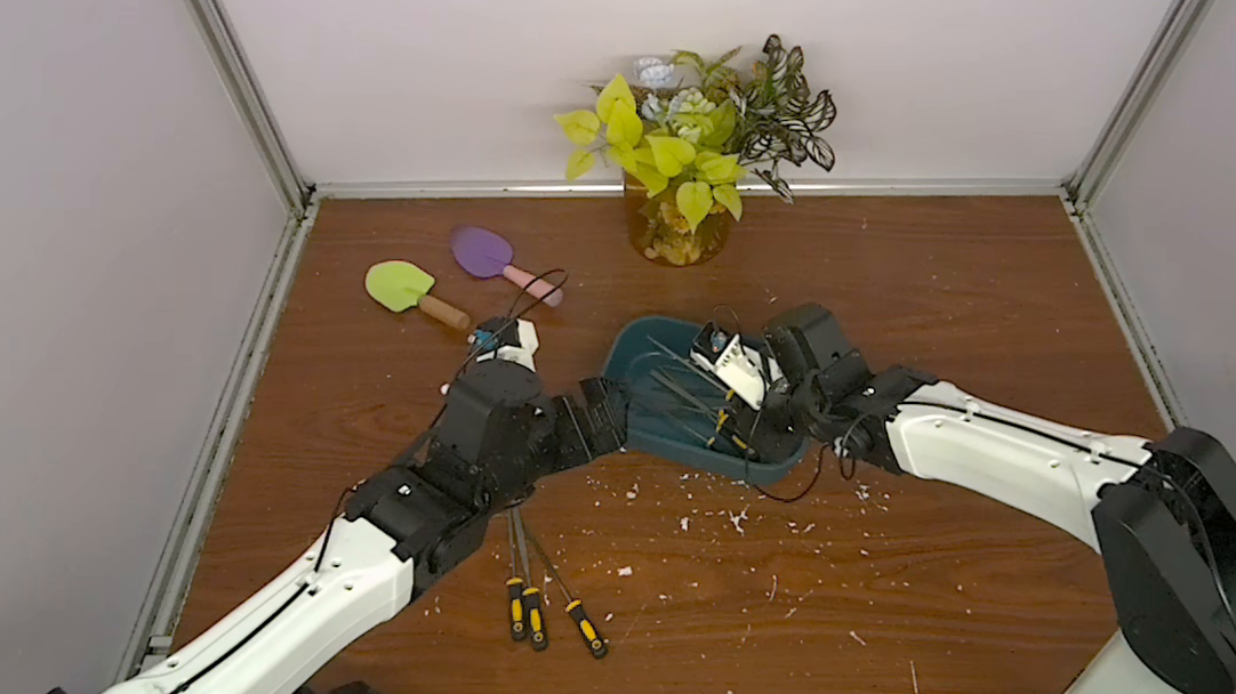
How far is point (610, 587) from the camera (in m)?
0.869
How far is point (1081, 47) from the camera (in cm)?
108.1
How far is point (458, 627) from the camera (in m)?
0.846
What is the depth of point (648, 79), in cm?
97.6
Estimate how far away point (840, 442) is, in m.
0.666
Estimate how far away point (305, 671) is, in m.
0.504
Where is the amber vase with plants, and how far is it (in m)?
(690, 129), 1.038 m
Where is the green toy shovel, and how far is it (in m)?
(402, 288), 1.126 m
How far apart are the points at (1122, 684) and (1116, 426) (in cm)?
50.6
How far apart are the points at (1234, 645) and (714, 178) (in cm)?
64.7
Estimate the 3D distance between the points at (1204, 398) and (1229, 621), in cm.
71.7
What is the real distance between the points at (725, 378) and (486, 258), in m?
0.471
